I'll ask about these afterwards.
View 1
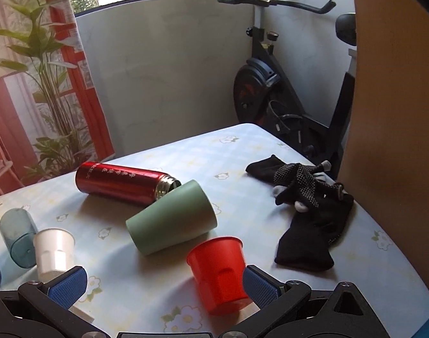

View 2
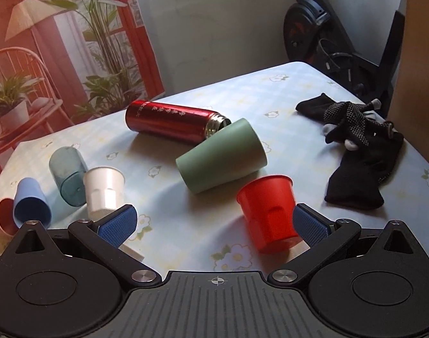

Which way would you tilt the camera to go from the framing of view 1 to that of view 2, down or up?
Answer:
down
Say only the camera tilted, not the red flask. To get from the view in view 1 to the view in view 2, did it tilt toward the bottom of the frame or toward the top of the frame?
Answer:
toward the bottom of the frame
